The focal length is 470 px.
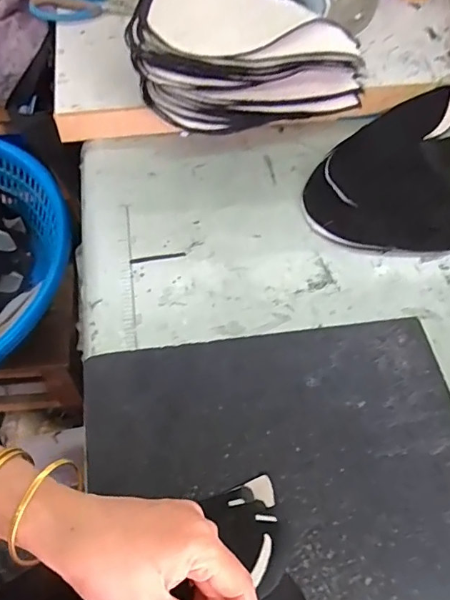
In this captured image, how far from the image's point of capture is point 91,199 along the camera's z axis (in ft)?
1.779

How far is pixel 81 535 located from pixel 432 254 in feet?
1.477

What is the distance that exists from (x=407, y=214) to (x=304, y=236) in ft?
0.398

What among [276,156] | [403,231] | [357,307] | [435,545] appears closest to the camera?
[435,545]

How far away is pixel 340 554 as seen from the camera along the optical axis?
1.040 ft

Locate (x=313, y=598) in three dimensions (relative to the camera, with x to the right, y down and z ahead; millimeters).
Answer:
(59, 200, 299)

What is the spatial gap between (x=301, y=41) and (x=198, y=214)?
0.639 ft

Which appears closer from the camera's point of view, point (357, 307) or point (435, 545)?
point (435, 545)

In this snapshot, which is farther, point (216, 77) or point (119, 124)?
point (119, 124)

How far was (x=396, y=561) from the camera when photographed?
31.7cm

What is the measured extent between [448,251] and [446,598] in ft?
1.130

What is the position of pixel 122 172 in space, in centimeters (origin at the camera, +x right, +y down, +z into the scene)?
(-12.2, -14.5, 56.9)

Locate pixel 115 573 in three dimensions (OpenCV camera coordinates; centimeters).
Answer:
(-5.4, 13.4, 21.4)

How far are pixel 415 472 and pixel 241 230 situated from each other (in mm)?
295

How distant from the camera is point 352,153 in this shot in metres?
0.601

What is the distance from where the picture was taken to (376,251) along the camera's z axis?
0.516 meters

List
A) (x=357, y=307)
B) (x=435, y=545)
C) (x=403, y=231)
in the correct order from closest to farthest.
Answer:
(x=435, y=545), (x=357, y=307), (x=403, y=231)

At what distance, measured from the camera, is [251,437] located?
36.0 cm

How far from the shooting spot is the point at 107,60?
0.639 metres

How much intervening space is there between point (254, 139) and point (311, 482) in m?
0.426

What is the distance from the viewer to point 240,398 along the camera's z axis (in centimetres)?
37.6

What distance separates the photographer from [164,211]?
0.535 m

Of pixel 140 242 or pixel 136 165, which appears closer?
pixel 140 242
